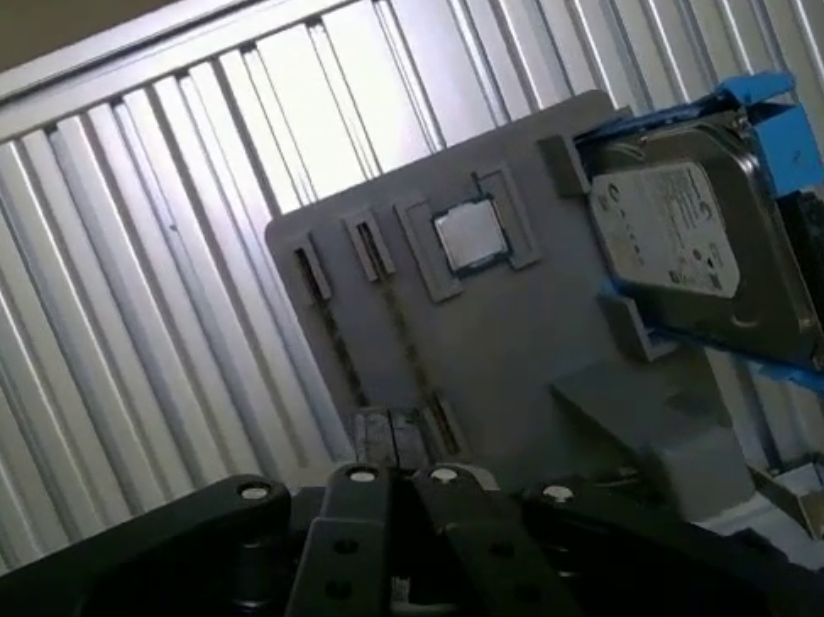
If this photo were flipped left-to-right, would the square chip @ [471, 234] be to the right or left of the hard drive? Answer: Right.
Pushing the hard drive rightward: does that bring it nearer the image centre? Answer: No.
